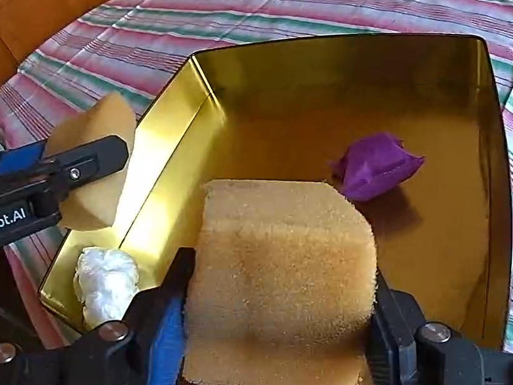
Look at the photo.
With zero at the image's left edge, would a horizontal ruler reading at the yellow sponge seen at (x=282, y=284) exceed one at the purple packet seen at (x=377, y=162)?
=> No
To shift a digital zoom from framing the yellow sponge seen at (x=282, y=284) to framing the purple packet seen at (x=377, y=162), which horizontal direction must the view pan in the image, right or left?
=> Right
